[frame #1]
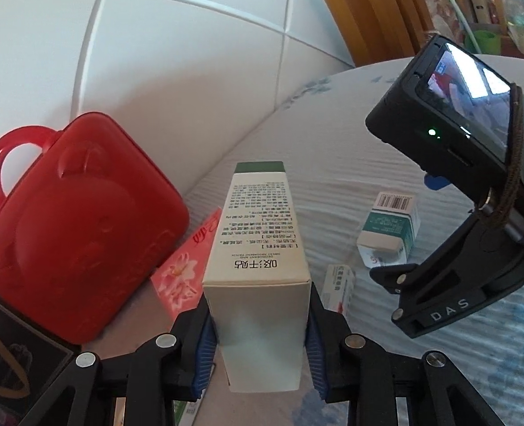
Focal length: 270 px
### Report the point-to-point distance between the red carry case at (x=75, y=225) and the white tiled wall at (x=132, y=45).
Approx. 33 cm.

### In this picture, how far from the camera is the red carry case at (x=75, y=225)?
Approx. 27 cm.

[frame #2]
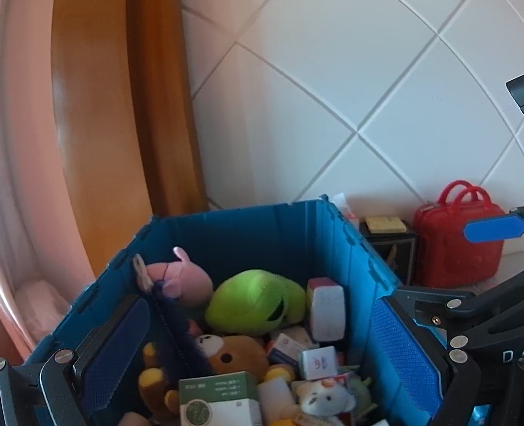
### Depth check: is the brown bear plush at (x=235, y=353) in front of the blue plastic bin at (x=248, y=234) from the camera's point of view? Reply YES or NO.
YES.

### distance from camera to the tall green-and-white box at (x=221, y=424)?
Approx. 20 cm.

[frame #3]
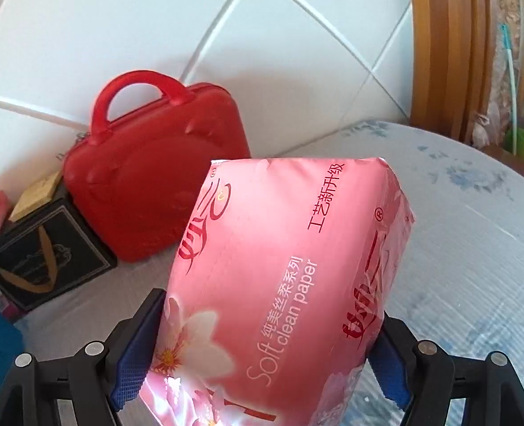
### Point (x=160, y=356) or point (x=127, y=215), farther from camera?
Point (x=127, y=215).

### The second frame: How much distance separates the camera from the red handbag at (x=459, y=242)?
Approx. 57 cm.

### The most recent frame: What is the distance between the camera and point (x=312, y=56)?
Approx. 55 cm.

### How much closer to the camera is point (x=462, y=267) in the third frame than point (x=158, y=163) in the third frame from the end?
14 cm.

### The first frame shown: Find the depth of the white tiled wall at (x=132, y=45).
Approx. 39 cm.

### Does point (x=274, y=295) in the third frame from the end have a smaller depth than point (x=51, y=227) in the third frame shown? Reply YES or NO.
YES.

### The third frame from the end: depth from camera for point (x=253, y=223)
Approx. 12 cm.

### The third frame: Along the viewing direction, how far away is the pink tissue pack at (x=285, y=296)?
Approx. 7 cm.

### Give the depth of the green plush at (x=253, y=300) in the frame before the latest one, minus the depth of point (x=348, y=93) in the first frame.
-9 cm.

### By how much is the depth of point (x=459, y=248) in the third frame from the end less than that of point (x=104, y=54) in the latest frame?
25 cm.

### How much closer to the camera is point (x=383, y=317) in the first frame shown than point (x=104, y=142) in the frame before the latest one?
43 cm.

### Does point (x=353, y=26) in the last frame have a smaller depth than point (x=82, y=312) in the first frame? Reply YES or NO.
NO.

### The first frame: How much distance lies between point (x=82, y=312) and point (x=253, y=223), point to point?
Approx. 33 cm.

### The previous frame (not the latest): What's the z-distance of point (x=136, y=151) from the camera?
Approx. 62 cm.

